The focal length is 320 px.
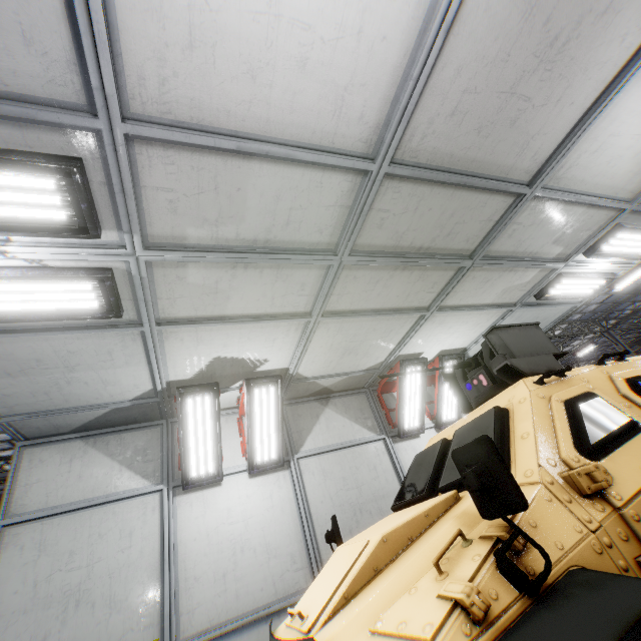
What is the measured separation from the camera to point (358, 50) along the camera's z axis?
6.93ft

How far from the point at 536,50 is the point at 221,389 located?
5.39m

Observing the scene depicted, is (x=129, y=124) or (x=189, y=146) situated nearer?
(x=129, y=124)

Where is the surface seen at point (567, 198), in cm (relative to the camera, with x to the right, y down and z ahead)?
(295, -145, 383)

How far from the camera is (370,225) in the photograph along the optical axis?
11.0ft

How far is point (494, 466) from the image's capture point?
1295 mm

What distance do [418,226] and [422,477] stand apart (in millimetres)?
2528

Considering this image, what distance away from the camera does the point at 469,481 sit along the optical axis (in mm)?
1281

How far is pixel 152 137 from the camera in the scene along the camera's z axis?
218cm

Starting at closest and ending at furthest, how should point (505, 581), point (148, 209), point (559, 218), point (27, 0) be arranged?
point (505, 581) → point (27, 0) → point (148, 209) → point (559, 218)

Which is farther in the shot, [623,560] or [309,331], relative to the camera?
[309,331]

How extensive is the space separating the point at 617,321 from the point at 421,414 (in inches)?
1061

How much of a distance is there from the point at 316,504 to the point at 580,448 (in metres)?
4.62

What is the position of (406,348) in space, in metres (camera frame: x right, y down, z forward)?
(1.62, 0.52, 6.08)

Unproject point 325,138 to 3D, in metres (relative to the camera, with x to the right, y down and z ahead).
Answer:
(0.04, -1.42, 2.51)

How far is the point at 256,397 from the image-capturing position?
516 cm

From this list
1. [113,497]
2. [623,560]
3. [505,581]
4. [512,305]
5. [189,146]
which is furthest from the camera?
[512,305]

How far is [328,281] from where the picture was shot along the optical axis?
150 inches

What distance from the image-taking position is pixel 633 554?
4.39 ft

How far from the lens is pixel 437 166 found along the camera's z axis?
3.01 meters

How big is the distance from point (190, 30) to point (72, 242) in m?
1.81

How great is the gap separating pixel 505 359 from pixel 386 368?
3.92 meters
